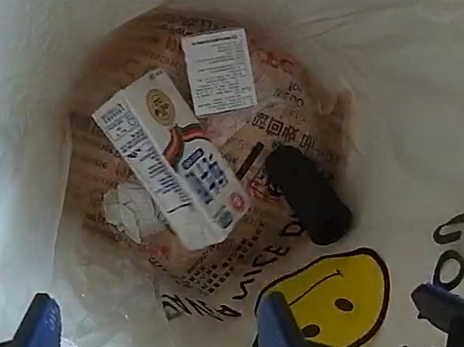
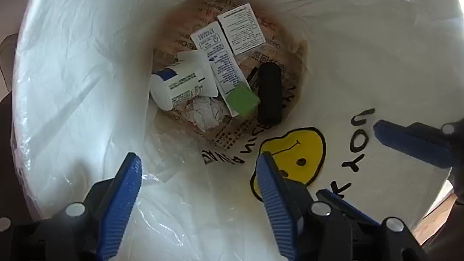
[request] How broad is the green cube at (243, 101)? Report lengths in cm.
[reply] It measures about 3.8 cm.
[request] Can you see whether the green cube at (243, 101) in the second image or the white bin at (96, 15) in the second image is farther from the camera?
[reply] The green cube is further.
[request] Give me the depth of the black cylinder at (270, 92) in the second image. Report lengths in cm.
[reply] I'd estimate 34.7 cm.
